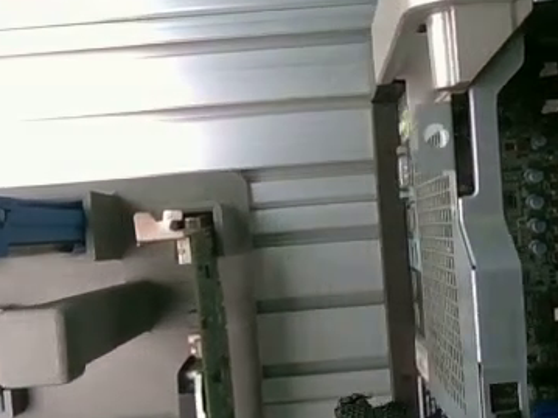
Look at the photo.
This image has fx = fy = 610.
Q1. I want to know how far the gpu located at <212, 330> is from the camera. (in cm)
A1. 30.8 centimetres.

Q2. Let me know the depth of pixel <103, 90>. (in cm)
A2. 38.4 centimetres.

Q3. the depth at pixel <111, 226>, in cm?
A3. 36.0 centimetres.

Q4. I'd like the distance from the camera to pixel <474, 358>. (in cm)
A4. 20.3 centimetres.

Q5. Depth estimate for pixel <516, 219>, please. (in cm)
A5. 34.3 centimetres.

